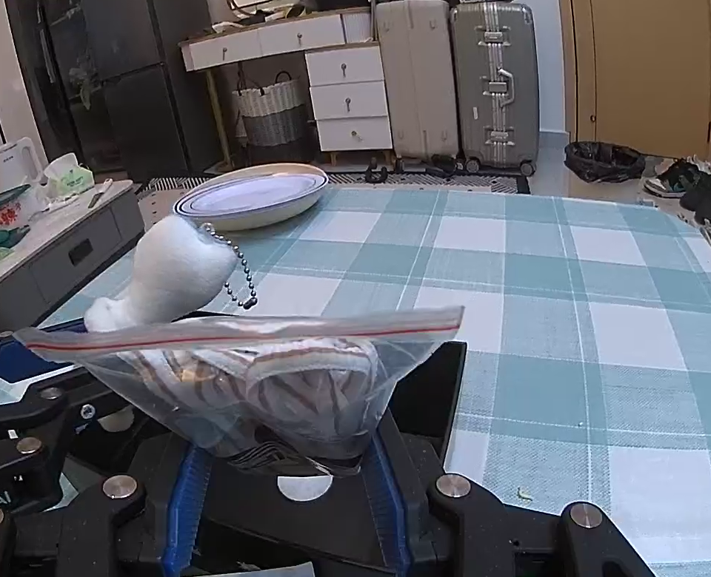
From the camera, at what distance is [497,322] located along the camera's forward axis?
1.122 feet

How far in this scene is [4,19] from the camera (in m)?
1.958

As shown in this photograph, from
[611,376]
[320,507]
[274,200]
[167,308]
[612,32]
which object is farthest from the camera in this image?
[612,32]

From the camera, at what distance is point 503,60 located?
62.21 inches

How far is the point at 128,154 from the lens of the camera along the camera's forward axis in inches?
91.03

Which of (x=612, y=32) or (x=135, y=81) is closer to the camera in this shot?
(x=612, y=32)

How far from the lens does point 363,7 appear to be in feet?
5.490

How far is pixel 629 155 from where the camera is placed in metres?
1.145

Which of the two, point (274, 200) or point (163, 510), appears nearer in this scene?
point (163, 510)

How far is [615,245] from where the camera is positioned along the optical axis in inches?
16.73

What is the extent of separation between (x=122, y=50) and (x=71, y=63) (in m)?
0.540

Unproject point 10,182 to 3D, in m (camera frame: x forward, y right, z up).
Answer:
(1.062, -1.033, 0.333)

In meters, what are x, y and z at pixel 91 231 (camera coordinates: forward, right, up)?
(0.980, -0.645, 0.143)

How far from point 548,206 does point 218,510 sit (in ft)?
1.569

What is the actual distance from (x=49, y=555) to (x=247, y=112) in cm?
222.0

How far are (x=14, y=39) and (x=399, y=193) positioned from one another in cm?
315.7

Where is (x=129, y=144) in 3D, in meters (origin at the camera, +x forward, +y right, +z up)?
(2.265, -1.258, 0.833)

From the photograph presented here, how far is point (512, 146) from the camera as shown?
1.766 metres

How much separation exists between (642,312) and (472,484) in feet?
1.093

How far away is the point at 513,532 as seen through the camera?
0.236 feet

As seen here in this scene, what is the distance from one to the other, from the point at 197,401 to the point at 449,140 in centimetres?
195.9

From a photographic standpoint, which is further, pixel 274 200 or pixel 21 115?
pixel 21 115

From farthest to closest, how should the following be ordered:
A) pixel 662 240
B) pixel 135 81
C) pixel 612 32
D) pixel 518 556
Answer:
1. pixel 135 81
2. pixel 612 32
3. pixel 662 240
4. pixel 518 556
